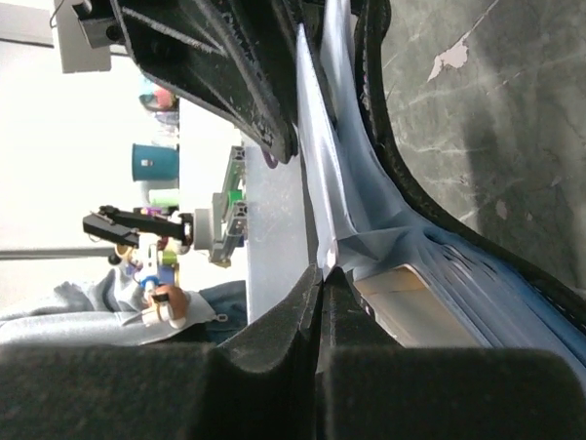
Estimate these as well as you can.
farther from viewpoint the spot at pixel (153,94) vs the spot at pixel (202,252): spot at pixel (153,94)
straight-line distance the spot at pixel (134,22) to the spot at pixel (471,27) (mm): 141
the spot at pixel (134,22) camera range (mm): 161
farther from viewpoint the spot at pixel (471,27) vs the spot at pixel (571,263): spot at pixel (471,27)
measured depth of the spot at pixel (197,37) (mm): 148
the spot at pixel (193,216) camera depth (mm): 1114
